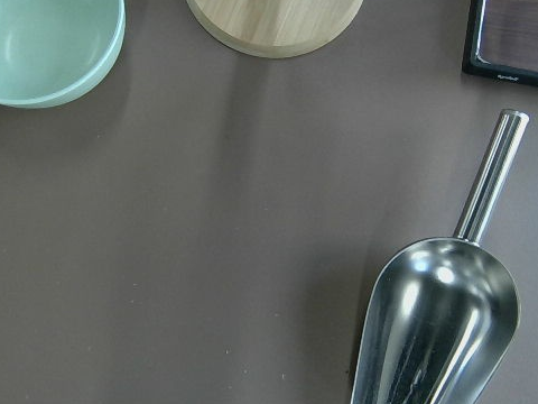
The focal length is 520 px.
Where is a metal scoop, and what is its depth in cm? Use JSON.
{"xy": [442, 314], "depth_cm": 36.2}
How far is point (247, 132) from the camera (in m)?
0.400
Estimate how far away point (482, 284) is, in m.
0.350
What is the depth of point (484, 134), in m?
0.403
